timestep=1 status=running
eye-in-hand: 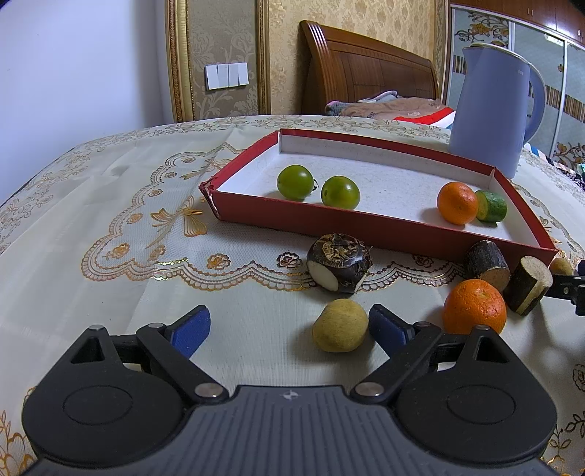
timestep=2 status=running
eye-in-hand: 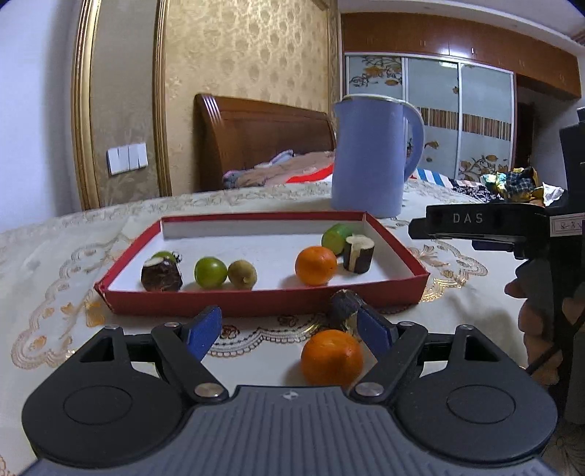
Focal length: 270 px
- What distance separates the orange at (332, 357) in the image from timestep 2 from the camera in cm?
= 14.5
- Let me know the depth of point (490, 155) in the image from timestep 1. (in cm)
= 35.7
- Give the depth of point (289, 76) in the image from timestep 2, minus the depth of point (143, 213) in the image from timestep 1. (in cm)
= 161.1
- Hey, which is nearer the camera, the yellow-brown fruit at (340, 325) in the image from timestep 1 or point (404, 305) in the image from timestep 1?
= yellow-brown fruit at (340, 325) in the image from timestep 1
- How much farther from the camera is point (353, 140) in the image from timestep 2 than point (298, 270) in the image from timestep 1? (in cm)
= 27.7
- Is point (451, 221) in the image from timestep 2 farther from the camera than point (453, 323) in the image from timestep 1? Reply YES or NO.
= YES
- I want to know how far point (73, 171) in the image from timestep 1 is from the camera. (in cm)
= 38.3
